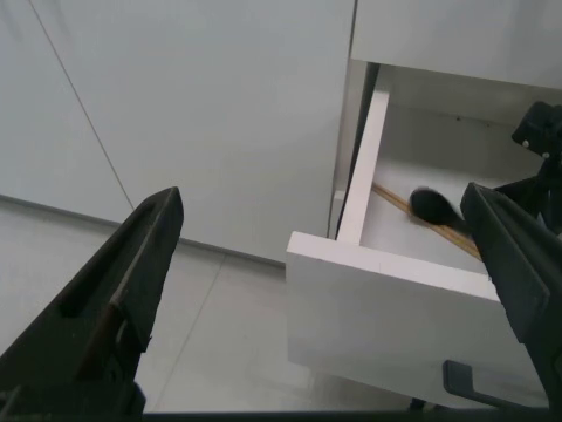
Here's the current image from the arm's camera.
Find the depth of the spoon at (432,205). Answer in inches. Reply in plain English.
The spoon at (432,205) sits 17.8 inches from the camera.
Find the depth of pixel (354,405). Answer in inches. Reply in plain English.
Pixel (354,405) sits 25.2 inches from the camera.
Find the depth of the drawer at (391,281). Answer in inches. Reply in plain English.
The drawer at (391,281) sits 9.1 inches from the camera.
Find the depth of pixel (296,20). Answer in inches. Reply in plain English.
Pixel (296,20) sits 14.1 inches from the camera.
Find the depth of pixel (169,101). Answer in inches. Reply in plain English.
Pixel (169,101) sits 18.7 inches from the camera.
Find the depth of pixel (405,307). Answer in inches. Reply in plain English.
Pixel (405,307) sits 9.9 inches from the camera.
